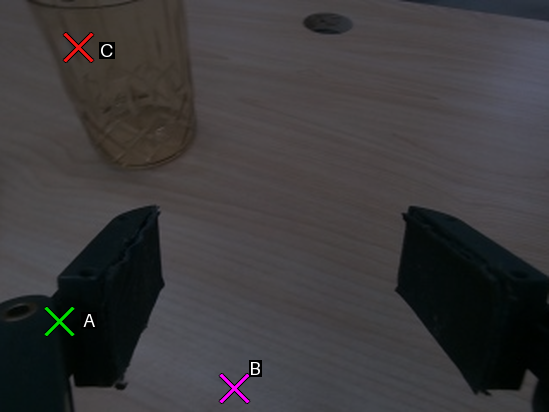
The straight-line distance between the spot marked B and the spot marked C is 174 millimeters.
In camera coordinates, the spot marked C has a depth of 175 millimeters.
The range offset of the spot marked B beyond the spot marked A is 92 millimeters.
